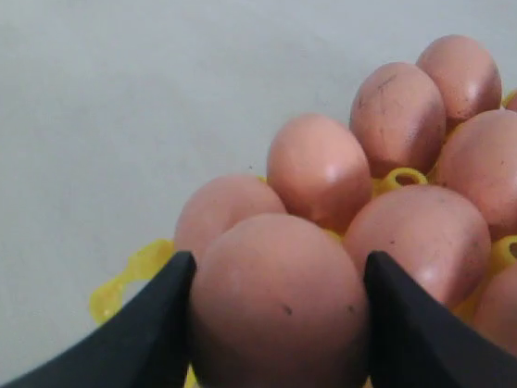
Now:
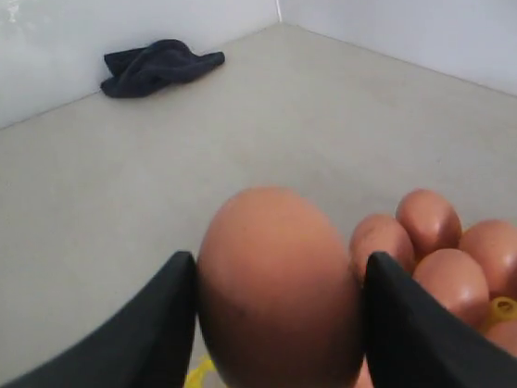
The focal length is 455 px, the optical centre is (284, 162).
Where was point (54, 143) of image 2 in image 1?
out of view
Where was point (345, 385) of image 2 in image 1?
on the gripper
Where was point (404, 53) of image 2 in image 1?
out of view
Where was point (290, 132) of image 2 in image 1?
[257, 5]
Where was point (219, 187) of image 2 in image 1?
[163, 57]
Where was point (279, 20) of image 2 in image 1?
out of view
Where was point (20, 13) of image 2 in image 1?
out of view
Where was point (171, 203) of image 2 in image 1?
[97, 71]
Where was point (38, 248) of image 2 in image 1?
out of view
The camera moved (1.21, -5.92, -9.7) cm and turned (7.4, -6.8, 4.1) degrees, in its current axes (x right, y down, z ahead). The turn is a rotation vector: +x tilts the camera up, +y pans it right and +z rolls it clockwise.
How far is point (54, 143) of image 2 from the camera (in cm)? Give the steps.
Match in image 1: out of view, so can't triangulate
Depth by eye ≈ 66.6 cm
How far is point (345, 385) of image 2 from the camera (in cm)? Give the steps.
Match in image 1: it moves with the camera, so can't triangulate
Depth by eye ≈ 10.0 cm
